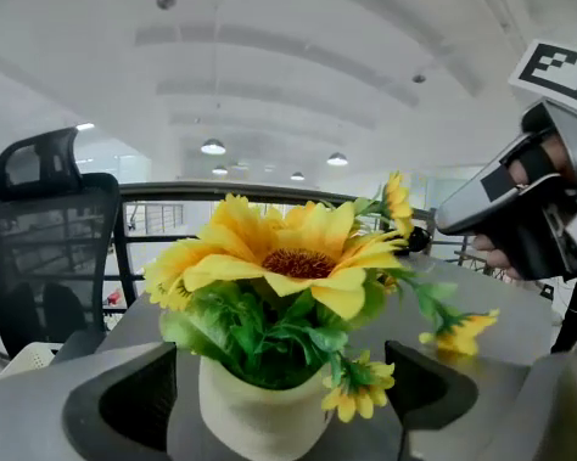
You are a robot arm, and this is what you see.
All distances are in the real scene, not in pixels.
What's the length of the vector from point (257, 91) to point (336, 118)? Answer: roughly 2.17 meters
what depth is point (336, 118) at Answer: roughly 4.67 meters
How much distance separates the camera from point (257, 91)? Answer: roughly 3.76 meters
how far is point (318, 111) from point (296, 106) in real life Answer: roughly 0.58 meters
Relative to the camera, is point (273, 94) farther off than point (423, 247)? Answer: yep
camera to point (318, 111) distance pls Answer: roughly 4.44 meters
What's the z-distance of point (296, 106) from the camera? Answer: roughly 4.29 meters
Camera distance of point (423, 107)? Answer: roughly 3.61 meters
